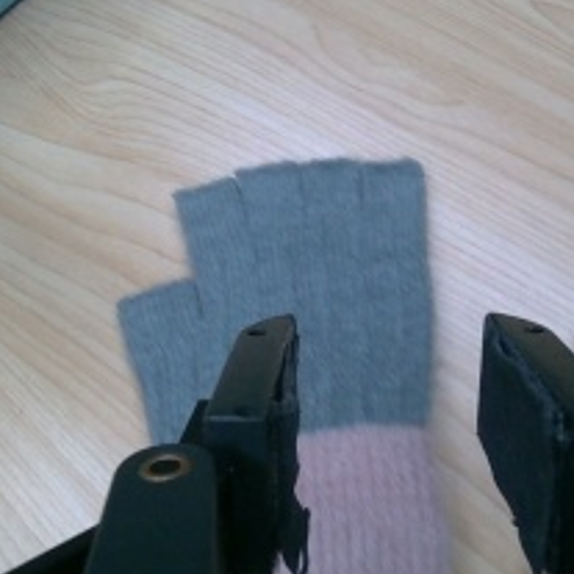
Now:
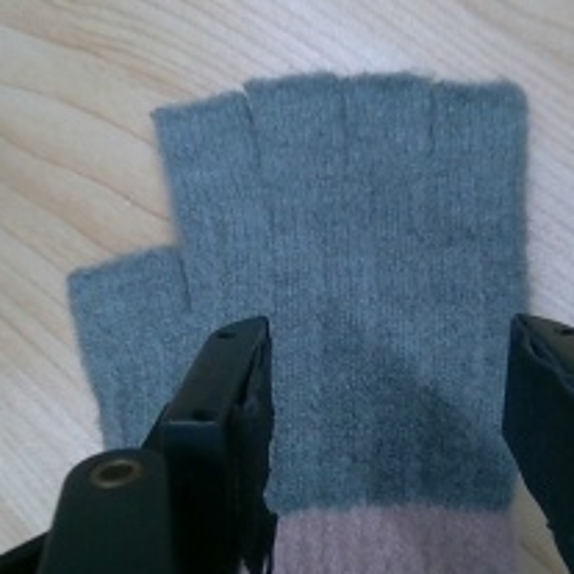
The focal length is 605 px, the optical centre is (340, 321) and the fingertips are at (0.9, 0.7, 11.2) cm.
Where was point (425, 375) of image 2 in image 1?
[364, 345]
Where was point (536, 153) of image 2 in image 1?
[432, 203]
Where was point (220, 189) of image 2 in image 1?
[221, 239]
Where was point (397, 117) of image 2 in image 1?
[338, 186]
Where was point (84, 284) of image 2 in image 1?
[129, 306]
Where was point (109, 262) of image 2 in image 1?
[146, 290]
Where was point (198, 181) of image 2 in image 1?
[206, 235]
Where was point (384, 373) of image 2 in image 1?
[336, 346]
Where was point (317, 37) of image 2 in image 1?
[282, 140]
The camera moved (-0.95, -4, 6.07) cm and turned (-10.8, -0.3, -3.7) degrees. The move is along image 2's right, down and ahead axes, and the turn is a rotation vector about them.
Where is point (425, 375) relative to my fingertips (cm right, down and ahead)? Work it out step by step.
In image 1: (364, 345)
Lens distortion: small
Without the rotation = (364, 345) rotated by (10.8, 0.3, 3.7) degrees = (370, 232)
Disparity in y = 232 - 375 = -143 px
Pixels from centre = 232 - 321 = -89 px
Depth = (focal length * move down - pixels from centre * move ahead) / disparity = (605 * (-4) - (-89) * 6.07) / (-143) = (-2420 - (-540.23)) / (-143) = -1879.77 / (-143) = 13.1 cm
Right of the camera = (x - centre x) * depth / focal length = (425 - 340) * 13.1 / 605 = 1.8 cm
Down from the camera = (y - centre y) * depth / focal length = (375 - 321) * 13.1 / 605 = 1.2 cm
From the fingertips = (right, down, depth) - fingertips = (1.8, 1.2, 13.1) - (0.9, 0.7, 11.2) = (0.9, 0.5, 1.9) cm
Between the fingers? no
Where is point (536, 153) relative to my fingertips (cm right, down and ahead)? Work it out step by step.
In image 1: (432, 203)
Lens distortion: small
Without the rotation = (432, 203) rotated by (10.8, 0.3, 3.7) degrees = (452, 85)
Disparity in x = 452 - 536 = -84 px
Pixels from centre = 452 - 340 = 112 px
Depth = (focal length * move right - pixels from centre * move ahead) / disparity = (605 * (-0.95) - 112 * 6.07) / (-84) = (-574.75 - 679.84) / (-84) = -1254.59 / (-84) = 14.9 cm
Right of the camera = (x - centre x) * depth / focal length = (536 - 340) * 14.9 / 605 = 4.8 cm
Down from the camera = (y - centre y) * depth / focal length = (153 - 321) * 14.9 / 605 = -4.1 cm
From the fingertips = (right, down, depth) - fingertips = (4.8, -4.1, 14.9) - (0.9, 0.7, 11.2) = (3.9, -4.8, 3.7) cm
Between the fingers? no
